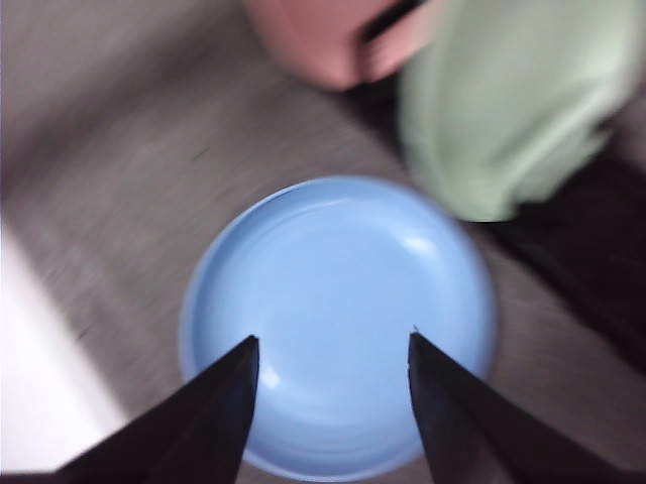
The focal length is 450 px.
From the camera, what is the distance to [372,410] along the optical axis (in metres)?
0.297

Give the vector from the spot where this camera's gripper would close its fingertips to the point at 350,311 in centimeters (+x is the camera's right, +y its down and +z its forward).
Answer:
(1.3, 2.0, 19.8)

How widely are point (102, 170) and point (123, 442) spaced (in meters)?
0.356

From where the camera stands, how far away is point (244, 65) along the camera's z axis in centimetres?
41.0

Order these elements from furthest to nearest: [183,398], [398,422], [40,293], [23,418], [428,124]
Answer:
[40,293], [23,418], [398,422], [428,124], [183,398]

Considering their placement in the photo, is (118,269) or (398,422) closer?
(398,422)

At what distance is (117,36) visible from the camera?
431mm

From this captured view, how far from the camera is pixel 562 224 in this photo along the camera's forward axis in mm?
318

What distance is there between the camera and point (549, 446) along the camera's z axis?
0.232 feet

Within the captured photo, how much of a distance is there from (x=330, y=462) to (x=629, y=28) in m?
0.348

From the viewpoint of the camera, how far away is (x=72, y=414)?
1.020 ft

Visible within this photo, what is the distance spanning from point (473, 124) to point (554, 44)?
0.080m

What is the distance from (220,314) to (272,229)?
72mm

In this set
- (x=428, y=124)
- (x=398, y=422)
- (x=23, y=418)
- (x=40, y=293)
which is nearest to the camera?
(x=428, y=124)

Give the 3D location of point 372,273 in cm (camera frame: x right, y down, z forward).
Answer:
(3.0, 2.4, 32.9)

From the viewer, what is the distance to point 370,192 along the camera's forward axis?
0.333 metres

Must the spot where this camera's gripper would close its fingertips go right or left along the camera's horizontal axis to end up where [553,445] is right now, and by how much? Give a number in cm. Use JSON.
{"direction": "right", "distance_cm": 3.4}

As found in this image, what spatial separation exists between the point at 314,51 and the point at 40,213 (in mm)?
254

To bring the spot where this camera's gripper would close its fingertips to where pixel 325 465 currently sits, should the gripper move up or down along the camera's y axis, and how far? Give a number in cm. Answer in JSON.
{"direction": "down", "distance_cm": 10.6}

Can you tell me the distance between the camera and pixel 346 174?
0.366 metres

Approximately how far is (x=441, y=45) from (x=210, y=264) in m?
0.206

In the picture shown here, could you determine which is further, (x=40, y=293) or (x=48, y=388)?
(x=40, y=293)

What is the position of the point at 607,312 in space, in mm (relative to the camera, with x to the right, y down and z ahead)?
(177, 46, 294)

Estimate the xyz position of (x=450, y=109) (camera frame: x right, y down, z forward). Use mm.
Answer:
(75, -83, 287)

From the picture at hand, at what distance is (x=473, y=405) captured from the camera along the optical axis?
0.271 feet

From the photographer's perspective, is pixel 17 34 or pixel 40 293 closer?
pixel 40 293

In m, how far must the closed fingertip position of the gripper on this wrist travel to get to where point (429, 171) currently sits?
0.170
